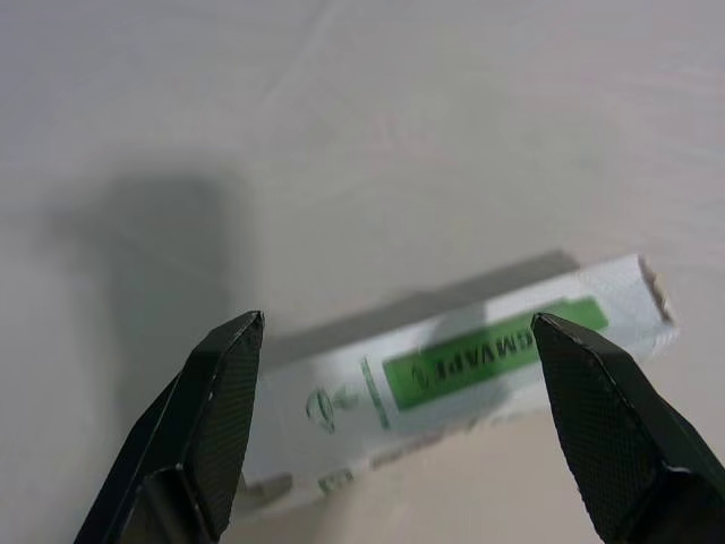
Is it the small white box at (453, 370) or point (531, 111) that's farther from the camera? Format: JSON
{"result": "point (531, 111)"}
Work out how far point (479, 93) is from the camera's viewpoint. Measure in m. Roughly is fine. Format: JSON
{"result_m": 0.21}
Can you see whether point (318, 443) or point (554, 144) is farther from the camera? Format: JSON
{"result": "point (554, 144)"}
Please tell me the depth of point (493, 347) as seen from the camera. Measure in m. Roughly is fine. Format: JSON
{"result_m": 0.13}
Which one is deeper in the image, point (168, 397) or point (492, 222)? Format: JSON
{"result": "point (492, 222)"}
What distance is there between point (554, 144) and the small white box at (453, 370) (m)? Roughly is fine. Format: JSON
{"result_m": 0.12}
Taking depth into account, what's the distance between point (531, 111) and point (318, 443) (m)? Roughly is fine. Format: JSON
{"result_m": 0.17}
